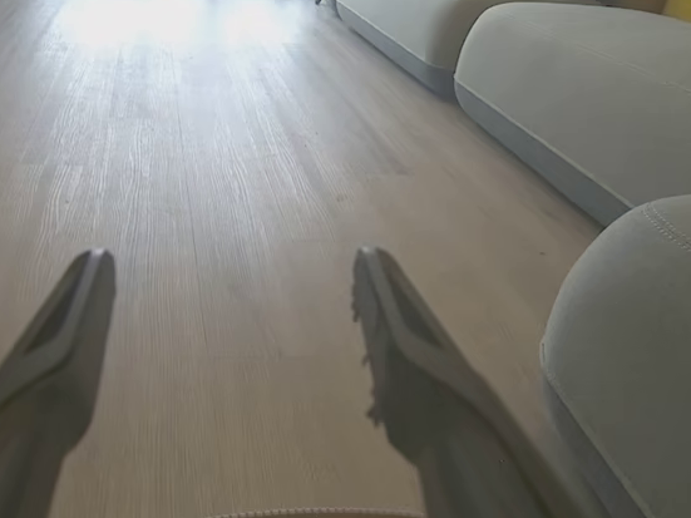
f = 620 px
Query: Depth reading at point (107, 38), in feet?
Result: The depth of point (107, 38) is 6.6 feet.
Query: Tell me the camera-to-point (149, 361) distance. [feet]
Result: Point (149, 361) is at a depth of 2.6 feet.
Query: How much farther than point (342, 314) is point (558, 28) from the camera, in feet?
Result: The additional distance from the camera to point (558, 28), beyond point (342, 314), is 1.5 feet.
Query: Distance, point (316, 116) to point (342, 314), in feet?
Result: distance from point (316, 116) to point (342, 314) is roughly 2.7 feet
